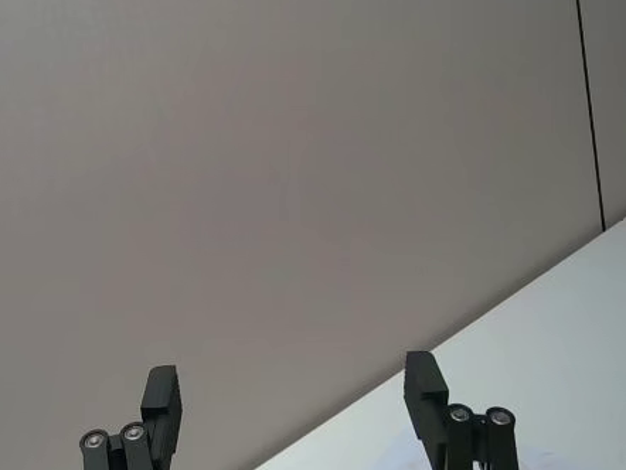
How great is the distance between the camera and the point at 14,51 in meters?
0.264

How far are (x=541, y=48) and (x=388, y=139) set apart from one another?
181 mm

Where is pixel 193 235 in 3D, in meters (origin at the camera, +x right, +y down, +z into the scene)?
(-0.074, 0.000, 0.341)

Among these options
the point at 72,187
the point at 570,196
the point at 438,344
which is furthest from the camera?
the point at 570,196

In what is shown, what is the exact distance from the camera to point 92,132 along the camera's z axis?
0.295 meters

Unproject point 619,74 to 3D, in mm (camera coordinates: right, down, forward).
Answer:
(295, -156, 553)

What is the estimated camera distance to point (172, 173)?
1.066 ft

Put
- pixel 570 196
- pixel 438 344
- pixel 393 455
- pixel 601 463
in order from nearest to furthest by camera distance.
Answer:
pixel 601 463 → pixel 393 455 → pixel 438 344 → pixel 570 196

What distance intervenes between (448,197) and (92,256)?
279 millimetres

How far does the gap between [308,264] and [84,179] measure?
0.164m

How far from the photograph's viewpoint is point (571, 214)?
1.819 ft

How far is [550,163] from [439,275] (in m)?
0.156

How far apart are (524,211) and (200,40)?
0.335m

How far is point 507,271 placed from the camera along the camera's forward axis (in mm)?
518

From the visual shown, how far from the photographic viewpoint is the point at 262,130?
1.156ft

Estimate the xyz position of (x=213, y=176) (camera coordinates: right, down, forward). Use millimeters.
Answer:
(-62, -36, 340)

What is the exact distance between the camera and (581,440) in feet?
1.181

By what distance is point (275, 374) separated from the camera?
1.305ft

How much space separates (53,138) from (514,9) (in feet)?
1.223

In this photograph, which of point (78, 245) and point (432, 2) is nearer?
point (78, 245)

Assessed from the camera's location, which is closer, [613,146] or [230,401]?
[230,401]

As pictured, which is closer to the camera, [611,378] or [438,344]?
[611,378]

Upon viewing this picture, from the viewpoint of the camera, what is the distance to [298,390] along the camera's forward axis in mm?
412
